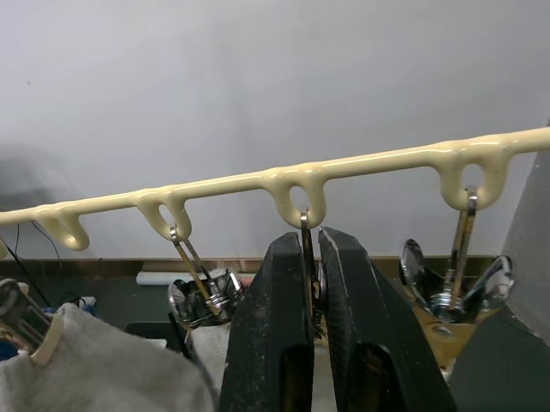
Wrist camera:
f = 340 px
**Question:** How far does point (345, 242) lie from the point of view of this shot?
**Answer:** Looks like 88 millimeters.

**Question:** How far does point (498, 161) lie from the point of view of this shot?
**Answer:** Looks like 106 millimeters.

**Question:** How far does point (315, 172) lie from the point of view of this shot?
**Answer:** Looks like 111 millimeters.

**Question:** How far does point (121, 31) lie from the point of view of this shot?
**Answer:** Looks like 714 millimeters.

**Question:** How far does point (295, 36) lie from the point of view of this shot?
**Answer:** Looks like 669 millimeters.

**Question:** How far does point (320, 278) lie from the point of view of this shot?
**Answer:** Looks like 92 millimeters.

